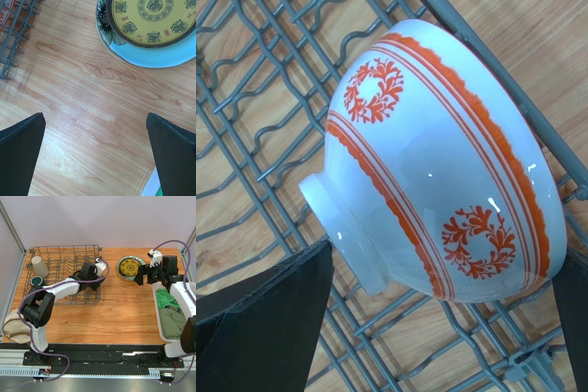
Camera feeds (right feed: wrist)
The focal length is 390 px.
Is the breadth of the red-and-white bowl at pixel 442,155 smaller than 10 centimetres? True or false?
true
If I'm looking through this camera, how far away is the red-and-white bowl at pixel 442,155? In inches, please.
approximately 4.1 inches
